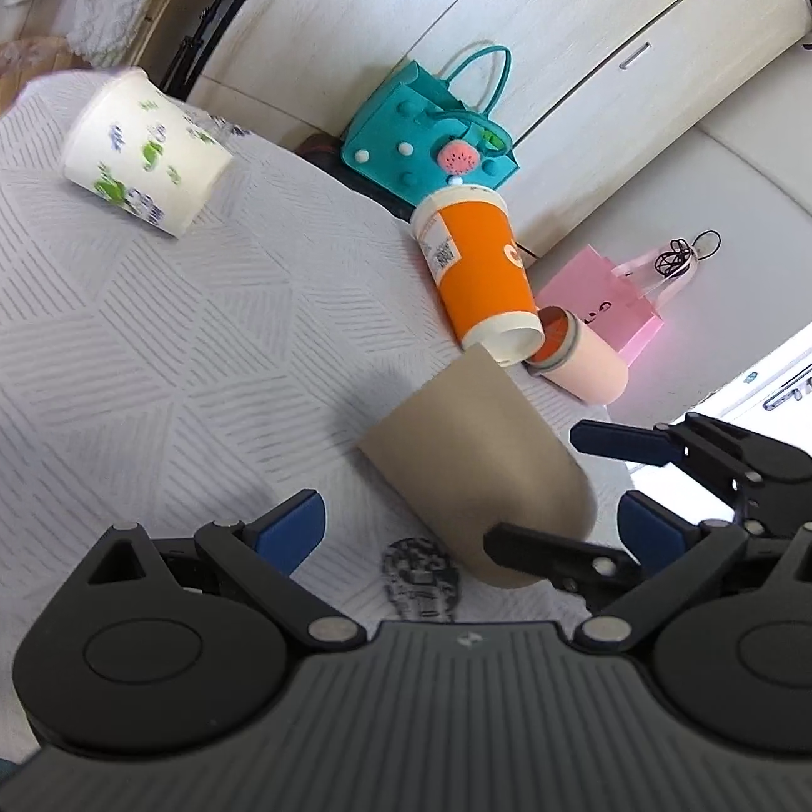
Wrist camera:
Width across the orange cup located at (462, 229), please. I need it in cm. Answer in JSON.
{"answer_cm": 6.7}
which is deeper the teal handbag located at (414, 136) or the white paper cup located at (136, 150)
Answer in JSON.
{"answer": "teal handbag"}
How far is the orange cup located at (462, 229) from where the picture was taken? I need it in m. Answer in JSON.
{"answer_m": 0.341}
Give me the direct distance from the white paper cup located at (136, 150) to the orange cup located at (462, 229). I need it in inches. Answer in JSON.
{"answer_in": 9.4}
